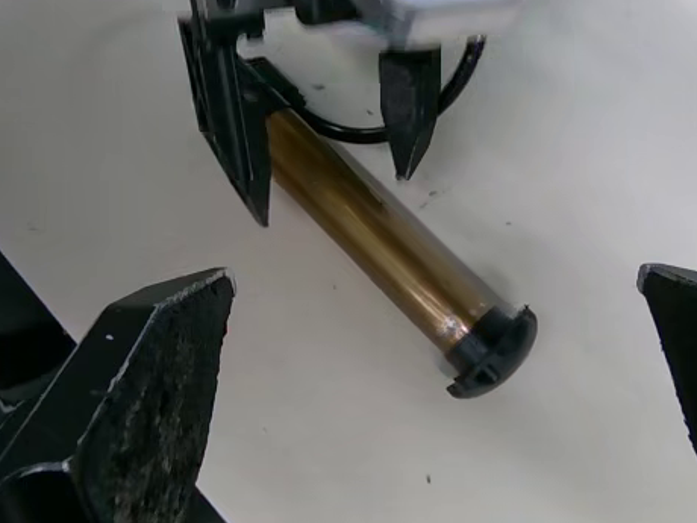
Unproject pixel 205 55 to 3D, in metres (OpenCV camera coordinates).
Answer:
(-0.045, -0.065, 0.190)

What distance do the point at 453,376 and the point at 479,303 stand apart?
0.108 feet

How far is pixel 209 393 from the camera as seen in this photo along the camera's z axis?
0.093 metres

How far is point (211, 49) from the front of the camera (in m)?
0.188

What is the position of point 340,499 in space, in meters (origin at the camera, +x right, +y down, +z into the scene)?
(-0.003, 0.089, 0.224)

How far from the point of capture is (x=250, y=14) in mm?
179

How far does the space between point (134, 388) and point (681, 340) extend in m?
0.076

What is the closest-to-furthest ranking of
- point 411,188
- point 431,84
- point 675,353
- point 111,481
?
point 111,481
point 675,353
point 431,84
point 411,188

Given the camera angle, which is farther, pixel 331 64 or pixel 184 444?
pixel 331 64

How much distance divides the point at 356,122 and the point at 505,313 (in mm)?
116

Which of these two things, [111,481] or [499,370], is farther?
[499,370]

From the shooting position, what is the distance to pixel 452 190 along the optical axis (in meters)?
0.277

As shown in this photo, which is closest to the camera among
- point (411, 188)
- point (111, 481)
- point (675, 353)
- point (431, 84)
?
point (111, 481)

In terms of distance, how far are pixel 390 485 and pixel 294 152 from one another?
0.141m

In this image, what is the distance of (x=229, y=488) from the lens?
22.2cm

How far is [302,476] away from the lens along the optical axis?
226 mm

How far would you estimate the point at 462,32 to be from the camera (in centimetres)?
14.3

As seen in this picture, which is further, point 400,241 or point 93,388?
point 400,241

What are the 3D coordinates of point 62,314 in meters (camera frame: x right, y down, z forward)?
(-0.112, 0.021, 0.240)

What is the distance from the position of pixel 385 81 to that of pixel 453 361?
4.41 inches

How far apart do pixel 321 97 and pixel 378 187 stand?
0.177 feet

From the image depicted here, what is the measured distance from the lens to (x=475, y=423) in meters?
0.238

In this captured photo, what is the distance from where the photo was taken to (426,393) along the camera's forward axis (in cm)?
24.1
